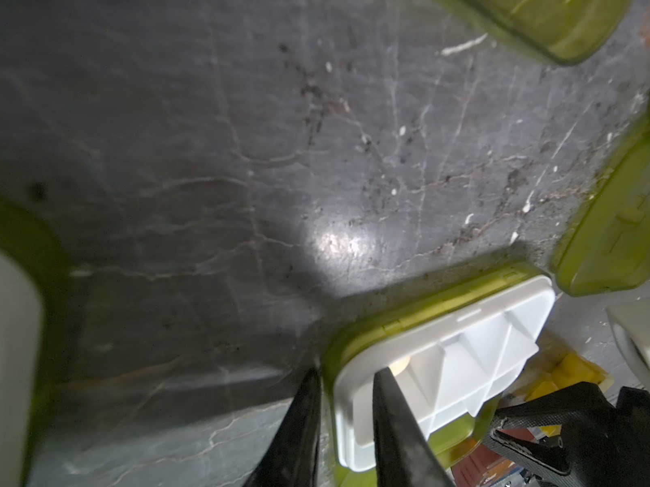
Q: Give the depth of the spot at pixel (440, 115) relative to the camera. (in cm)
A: Approximately 6.4 centimetres
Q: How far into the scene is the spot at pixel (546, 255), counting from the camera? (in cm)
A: Approximately 11.5 centimetres
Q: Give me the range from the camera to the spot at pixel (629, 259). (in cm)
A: Approximately 13.5 centimetres
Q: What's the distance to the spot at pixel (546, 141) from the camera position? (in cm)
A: Approximately 8.1 centimetres
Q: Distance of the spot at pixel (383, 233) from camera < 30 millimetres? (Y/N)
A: N
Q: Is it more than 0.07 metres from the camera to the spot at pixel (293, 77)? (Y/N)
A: N
